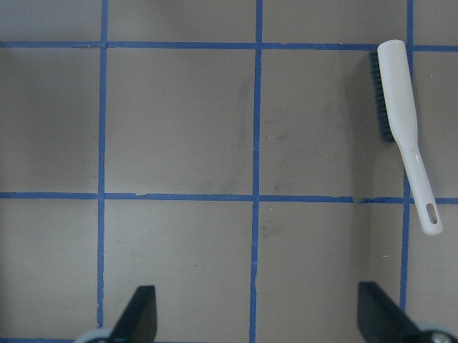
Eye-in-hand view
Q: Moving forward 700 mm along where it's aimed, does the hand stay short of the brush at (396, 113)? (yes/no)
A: no
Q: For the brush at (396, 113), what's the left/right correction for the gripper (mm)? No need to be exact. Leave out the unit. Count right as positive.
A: 223
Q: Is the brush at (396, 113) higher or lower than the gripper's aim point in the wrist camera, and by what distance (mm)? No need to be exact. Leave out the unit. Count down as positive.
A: -111
